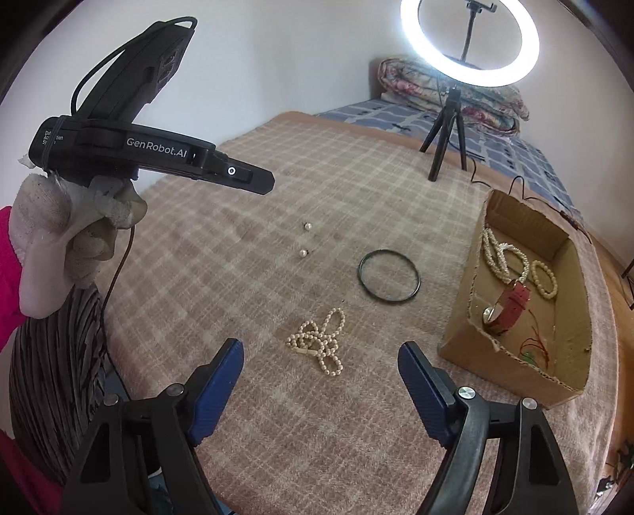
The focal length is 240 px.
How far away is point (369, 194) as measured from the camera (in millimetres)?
357

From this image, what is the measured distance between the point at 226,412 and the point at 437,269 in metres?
0.264

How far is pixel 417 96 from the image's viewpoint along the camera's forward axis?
855 mm

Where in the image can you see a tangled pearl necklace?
[319,342]

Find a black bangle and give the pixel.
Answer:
(389, 277)

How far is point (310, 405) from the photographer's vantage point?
179 mm

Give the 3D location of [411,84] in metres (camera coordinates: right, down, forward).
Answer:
(0.435, -0.896, 0.822)

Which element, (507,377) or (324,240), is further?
(324,240)

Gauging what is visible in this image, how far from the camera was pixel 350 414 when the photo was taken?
0.172m

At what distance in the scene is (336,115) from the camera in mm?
735

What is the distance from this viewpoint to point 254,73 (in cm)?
46.5

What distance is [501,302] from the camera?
20.3 centimetres

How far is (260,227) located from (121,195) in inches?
8.30

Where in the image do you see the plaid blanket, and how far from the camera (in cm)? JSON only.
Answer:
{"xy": [237, 277], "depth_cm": 26.2}

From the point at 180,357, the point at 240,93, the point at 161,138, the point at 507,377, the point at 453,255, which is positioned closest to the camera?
the point at 161,138

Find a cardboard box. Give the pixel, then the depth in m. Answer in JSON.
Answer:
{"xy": [455, 329], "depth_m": 0.173}

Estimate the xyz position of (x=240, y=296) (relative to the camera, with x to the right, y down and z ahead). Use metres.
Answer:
(-0.082, 0.022, 0.247)

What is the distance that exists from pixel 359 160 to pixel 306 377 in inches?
15.91

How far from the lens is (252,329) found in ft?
0.732

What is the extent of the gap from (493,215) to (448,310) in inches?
7.78

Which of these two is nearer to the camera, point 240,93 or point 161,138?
point 161,138
